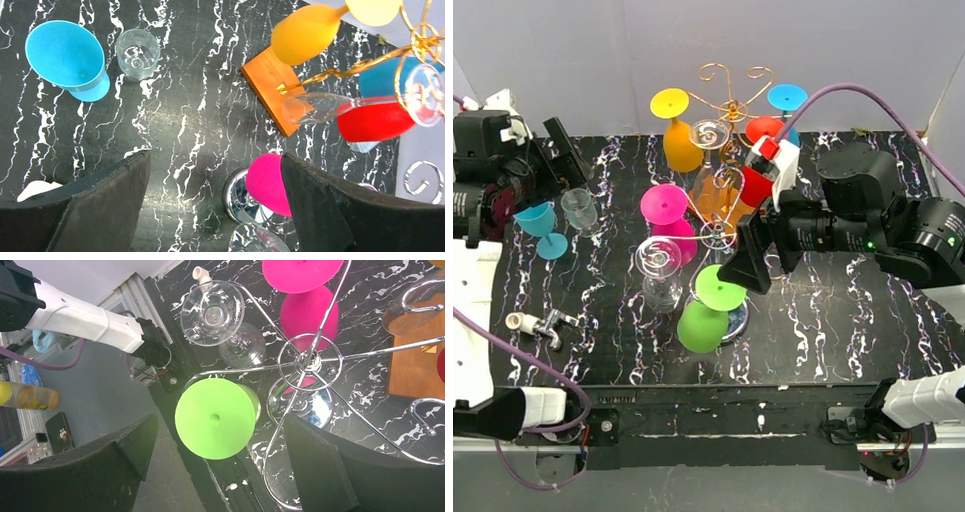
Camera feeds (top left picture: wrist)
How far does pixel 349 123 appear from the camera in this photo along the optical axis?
403 mm

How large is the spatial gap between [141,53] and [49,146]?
238 millimetres

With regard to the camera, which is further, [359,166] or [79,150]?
[359,166]

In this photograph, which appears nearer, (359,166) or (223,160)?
(223,160)

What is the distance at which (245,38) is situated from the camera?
0.56m

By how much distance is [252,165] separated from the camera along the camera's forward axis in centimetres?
34.5

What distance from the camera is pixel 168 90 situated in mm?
488

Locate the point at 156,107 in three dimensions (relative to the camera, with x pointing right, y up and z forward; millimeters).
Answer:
(-131, 43, 478)

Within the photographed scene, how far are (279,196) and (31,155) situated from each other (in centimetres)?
42.5

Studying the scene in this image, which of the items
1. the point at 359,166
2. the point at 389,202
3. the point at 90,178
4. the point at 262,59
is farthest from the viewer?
the point at 359,166

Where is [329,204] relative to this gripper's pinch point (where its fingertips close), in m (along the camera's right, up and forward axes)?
(0.044, -0.011, -0.064)

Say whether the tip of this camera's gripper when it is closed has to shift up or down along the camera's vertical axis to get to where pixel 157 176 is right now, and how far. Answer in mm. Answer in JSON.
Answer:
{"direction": "down", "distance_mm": 84}

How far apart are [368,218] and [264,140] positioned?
1.693 feet

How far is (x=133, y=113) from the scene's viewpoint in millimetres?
461

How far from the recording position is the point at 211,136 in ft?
1.71

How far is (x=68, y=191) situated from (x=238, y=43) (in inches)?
21.07

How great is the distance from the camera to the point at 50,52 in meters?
0.31

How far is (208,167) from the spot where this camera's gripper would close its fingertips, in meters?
0.38

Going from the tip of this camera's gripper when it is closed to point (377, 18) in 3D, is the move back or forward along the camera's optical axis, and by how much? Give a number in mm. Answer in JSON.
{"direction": "forward", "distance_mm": 98}

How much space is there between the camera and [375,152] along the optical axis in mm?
727

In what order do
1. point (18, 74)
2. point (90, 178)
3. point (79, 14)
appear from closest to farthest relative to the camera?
point (90, 178), point (18, 74), point (79, 14)

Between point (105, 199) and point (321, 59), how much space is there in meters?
0.69

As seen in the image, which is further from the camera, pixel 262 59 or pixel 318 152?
pixel 318 152

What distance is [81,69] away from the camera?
382mm

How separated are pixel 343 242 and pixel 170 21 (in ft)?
1.71

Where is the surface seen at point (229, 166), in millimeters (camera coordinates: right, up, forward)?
(26, -91, 536)

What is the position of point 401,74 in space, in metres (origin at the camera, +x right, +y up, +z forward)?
(0.215, 0.062, 0.262)
